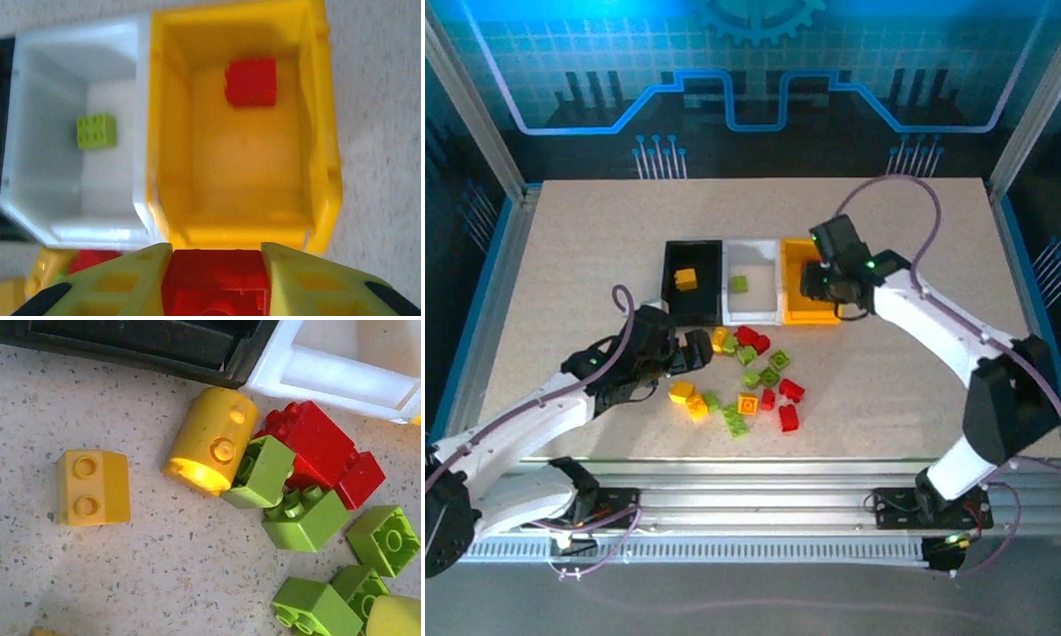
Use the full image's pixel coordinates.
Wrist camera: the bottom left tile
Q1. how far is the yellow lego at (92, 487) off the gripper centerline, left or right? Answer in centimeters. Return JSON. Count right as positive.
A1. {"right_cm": -3.2}

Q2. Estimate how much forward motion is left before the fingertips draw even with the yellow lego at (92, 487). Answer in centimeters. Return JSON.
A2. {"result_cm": 7.7}

